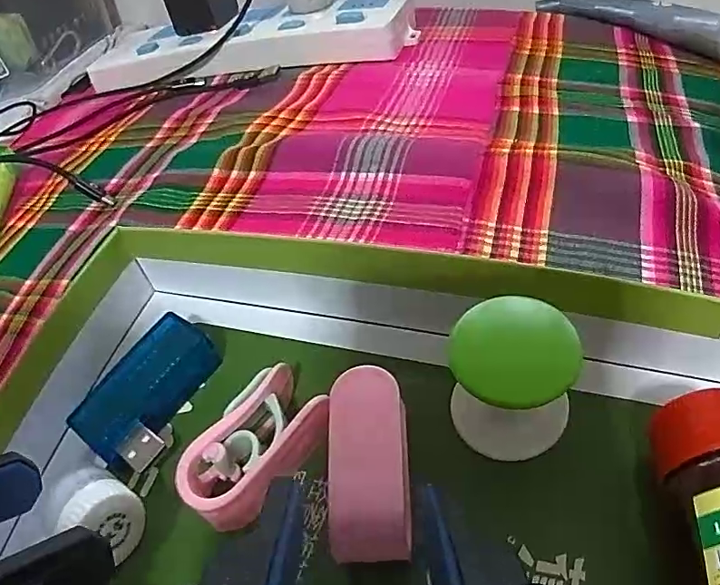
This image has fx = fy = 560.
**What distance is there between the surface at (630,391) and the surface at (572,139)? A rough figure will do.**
14 cm

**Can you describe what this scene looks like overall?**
A shallow green tray or box lid holds several small items, including pink clips, a blue USB device, a green-topped knob-like object and a bottle with a red cap. It rests on a brightly coloured plaid cloth, with a white power strip and black cables behind it. Dark gripper fingers reach in from the bottom of the view.

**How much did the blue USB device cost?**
Can't tell from the photo.

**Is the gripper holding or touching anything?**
It's around a pink clip; contact is unclear.

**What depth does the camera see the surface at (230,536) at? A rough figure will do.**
14 cm

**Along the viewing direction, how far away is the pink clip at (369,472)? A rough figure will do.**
12 cm

